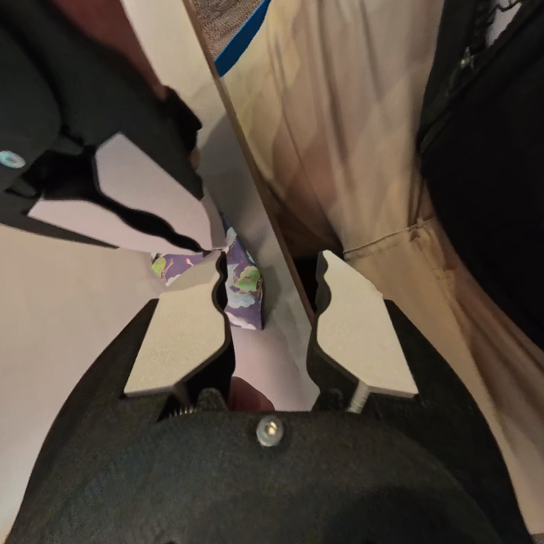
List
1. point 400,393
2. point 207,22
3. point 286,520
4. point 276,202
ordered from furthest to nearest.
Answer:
1. point 207,22
2. point 276,202
3. point 400,393
4. point 286,520

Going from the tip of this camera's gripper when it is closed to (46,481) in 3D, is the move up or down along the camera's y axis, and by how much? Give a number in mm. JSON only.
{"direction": "down", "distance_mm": 52}

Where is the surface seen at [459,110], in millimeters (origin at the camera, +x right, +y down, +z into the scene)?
(80, -69, 97)

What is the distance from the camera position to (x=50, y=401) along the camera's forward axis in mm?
222

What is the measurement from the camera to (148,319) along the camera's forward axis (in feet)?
0.267

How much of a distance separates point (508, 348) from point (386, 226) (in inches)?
3.93

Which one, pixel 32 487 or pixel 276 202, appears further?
pixel 276 202

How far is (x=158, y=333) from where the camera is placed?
0.076m

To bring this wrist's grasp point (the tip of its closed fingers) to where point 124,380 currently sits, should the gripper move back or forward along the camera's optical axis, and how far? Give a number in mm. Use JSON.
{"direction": "back", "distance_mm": 80}

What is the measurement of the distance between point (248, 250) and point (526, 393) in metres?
0.189

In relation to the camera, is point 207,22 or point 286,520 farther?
point 207,22

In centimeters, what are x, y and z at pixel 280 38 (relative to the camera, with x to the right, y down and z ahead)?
(0.7, -19.1, 18.6)

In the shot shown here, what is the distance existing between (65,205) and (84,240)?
0.027m

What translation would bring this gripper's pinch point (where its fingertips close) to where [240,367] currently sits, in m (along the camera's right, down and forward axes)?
(-0.024, 0.083, 0.031)

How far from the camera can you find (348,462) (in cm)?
4.4

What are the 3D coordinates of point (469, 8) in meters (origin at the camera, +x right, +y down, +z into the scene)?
(0.075, -0.100, 0.087)

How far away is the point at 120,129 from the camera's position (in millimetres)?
77

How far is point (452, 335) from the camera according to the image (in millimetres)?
139

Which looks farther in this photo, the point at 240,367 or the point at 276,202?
the point at 276,202

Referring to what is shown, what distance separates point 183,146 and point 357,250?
0.426ft

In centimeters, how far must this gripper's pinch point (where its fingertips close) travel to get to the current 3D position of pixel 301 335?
6.2

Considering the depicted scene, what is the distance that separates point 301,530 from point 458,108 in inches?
5.79

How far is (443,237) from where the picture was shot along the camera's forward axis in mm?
148

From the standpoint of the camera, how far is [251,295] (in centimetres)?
16.5

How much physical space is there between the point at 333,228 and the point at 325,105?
0.089 metres

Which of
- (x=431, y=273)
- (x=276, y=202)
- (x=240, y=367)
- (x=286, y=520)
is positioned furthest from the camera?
(x=276, y=202)

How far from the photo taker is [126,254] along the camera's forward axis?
0.629 ft
